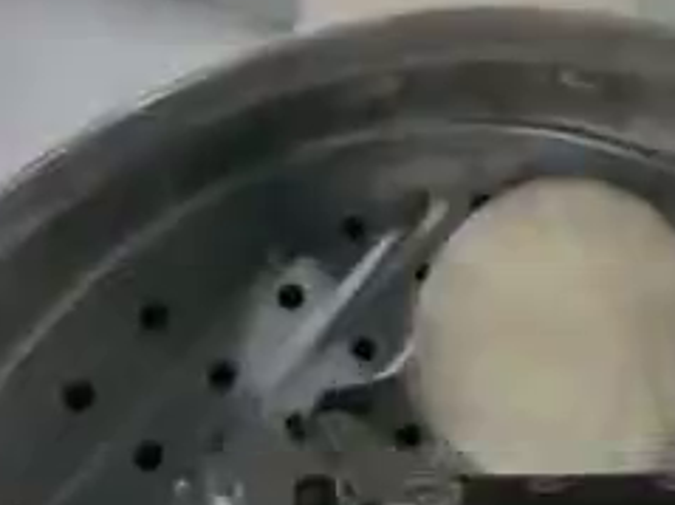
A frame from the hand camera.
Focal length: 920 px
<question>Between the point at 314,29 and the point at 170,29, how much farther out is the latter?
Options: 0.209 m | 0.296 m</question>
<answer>0.209 m</answer>
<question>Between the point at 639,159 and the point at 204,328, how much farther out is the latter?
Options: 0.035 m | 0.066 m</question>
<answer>0.035 m</answer>
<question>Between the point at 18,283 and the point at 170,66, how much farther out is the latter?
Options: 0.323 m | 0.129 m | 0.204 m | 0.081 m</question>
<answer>0.204 m</answer>
